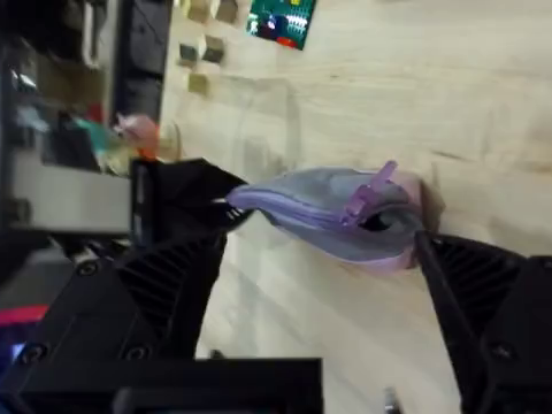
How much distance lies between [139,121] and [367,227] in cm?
70.2

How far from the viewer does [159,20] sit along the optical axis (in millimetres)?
2999

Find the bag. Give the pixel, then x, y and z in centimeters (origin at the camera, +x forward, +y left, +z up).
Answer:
[323, 207], at (30.5, -3.5, 0.0)

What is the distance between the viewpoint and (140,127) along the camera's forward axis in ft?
2.93

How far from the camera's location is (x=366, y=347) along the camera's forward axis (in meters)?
0.40

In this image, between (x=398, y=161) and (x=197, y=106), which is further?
(x=197, y=106)

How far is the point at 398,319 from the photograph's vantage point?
36.1cm

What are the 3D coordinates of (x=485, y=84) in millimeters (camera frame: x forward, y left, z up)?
(292, -152, 89)

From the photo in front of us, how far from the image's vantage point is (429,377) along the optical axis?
332 millimetres

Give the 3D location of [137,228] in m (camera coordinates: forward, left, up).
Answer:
(0.435, 0.137, -0.021)

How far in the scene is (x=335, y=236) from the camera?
31.3cm

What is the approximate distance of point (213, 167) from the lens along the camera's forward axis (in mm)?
452

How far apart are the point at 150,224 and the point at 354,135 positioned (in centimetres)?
22.5

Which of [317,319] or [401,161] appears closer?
[401,161]

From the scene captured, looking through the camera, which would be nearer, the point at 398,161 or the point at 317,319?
the point at 398,161

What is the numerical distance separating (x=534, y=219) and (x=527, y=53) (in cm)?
11.2

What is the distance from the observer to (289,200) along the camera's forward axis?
0.33 metres

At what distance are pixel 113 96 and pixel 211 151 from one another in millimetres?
1949
